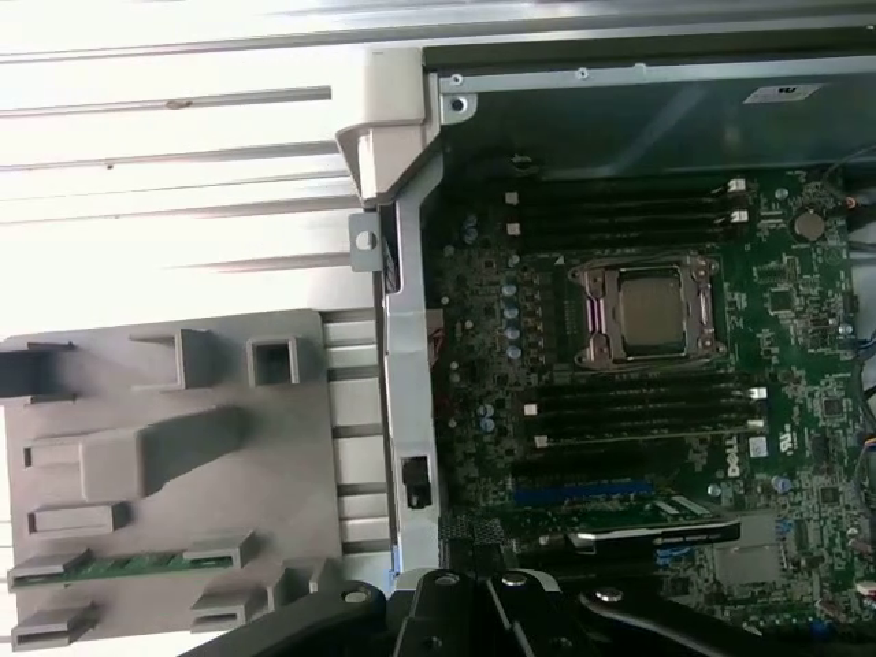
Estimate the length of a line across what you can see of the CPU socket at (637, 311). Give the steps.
Real span ~ 8.3 cm
Edge pixels: (586, 315), (710, 307)
Span in the image = sqrt((710 - 586)**2 + (315 - 307)**2) = 124 px
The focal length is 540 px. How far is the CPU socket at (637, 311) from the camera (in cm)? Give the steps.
Depth = focal length * real span / span in the image = 540 * 8.3 / 124 = 36.1 cm
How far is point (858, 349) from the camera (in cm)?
35.9
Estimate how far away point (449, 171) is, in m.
0.327
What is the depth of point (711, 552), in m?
0.355
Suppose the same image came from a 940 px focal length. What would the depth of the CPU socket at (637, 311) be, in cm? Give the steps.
Depth = focal length * real span / span in the image = 940 * 8.3 / 124 = 62.9 cm
